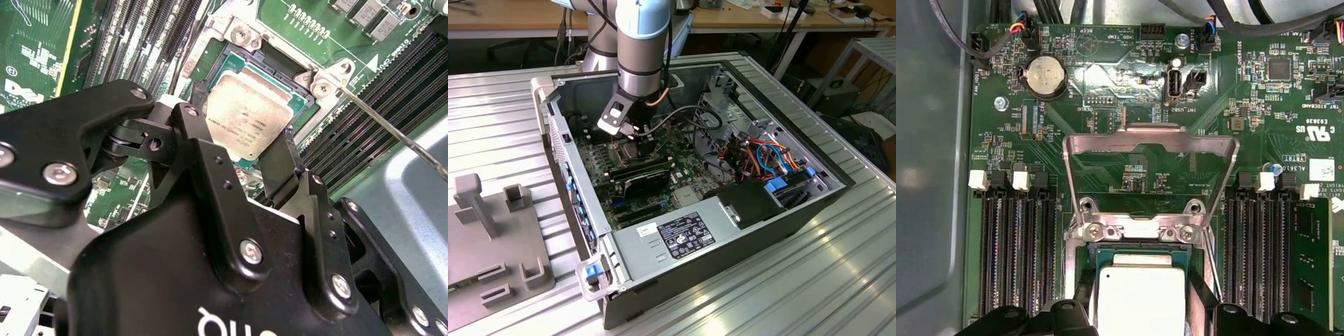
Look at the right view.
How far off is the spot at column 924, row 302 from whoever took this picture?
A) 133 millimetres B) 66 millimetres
A
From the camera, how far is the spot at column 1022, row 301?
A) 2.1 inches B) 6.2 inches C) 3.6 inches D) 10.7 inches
B
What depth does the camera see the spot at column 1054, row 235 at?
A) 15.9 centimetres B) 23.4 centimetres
A
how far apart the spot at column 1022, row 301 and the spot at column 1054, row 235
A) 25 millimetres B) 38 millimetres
B
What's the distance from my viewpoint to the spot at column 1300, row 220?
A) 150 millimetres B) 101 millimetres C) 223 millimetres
A
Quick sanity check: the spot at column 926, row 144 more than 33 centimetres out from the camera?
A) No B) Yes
A
